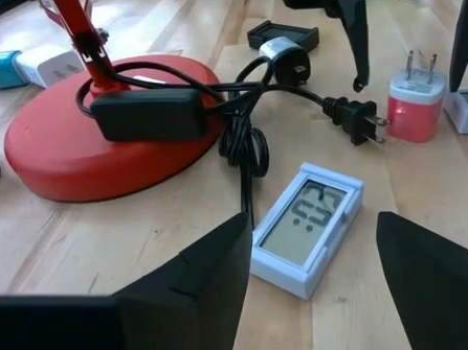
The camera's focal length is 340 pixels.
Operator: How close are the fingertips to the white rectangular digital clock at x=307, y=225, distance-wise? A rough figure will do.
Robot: My estimate: 5 cm.
